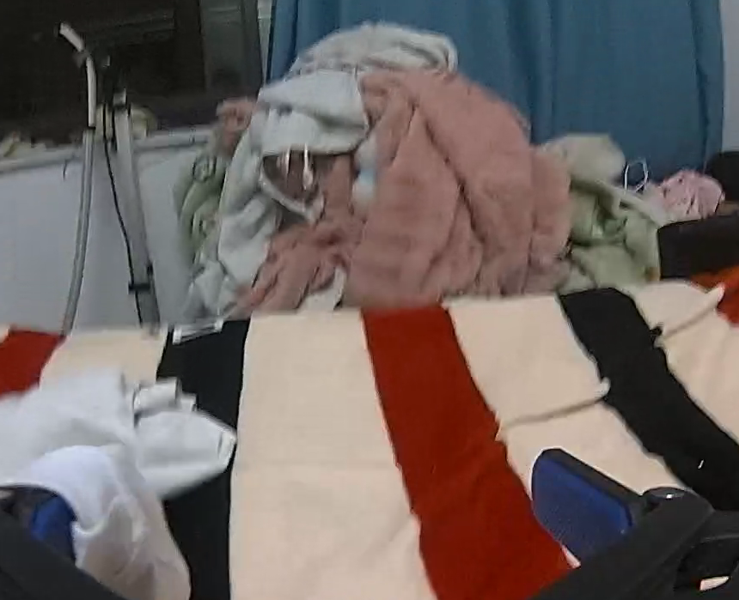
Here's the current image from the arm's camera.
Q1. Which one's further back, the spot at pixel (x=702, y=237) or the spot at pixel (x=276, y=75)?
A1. the spot at pixel (x=276, y=75)

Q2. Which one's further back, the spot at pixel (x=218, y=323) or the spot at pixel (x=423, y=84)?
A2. the spot at pixel (x=423, y=84)

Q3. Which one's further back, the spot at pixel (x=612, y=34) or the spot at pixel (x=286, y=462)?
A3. the spot at pixel (x=612, y=34)

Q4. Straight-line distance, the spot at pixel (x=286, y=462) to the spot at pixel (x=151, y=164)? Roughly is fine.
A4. 1.3 m

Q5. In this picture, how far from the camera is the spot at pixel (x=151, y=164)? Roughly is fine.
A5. 1.5 m

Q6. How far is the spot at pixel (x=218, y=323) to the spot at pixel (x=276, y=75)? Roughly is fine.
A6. 1.1 m

